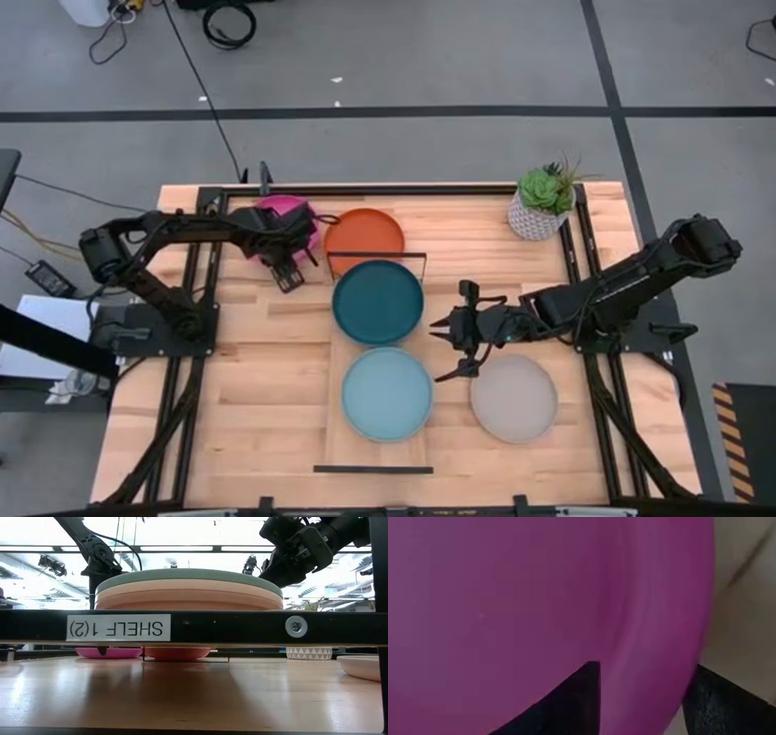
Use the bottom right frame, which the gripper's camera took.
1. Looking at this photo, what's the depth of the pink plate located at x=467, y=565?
Roughly 12.1 centimeters.
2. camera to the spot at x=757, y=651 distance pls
Roughly 10.2 centimeters.
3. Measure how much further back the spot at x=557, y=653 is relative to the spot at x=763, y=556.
Roughly 2.9 centimeters.
